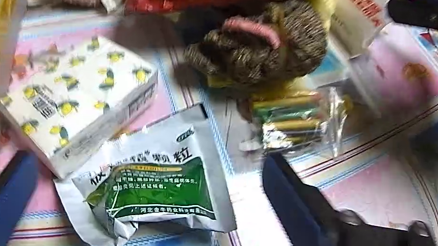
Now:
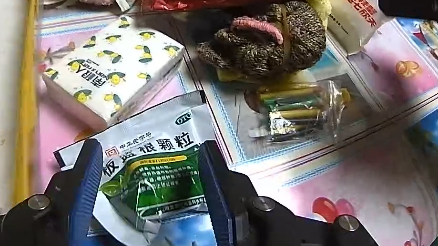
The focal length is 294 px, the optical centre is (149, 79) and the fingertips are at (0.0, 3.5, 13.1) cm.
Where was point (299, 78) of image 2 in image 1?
[296, 85]
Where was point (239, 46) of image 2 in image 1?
[230, 51]
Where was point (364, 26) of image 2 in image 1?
[368, 26]
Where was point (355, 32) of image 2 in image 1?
[358, 33]
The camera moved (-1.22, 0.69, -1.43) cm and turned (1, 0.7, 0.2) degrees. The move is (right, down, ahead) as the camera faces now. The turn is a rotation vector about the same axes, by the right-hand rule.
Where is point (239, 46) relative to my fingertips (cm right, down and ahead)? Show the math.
Same point in image 1: (230, 51)
Lens distortion: too large to triangulate
Depth by eye ~ 17.8 cm
Right of the camera ~ 5.7 cm
Down from the camera ~ -2.0 cm
From the fingertips = (right, down, depth) - fingertips = (5.7, -2.0, 17.8) - (0.0, 3.5, 13.1) = (5.7, -5.5, 4.7) cm
Between the fingers? no
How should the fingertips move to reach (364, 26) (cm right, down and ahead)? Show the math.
Same point in image 1: (368, 26)
Lens distortion: too large to triangulate
Depth by eye ~ 20.8 cm
Right of the camera ~ 19.3 cm
Down from the camera ~ -4.7 cm
From the fingertips = (right, down, depth) - fingertips = (19.3, -4.7, 20.8) - (0.0, 3.5, 13.1) = (19.3, -8.2, 7.7) cm
Between the fingers? no
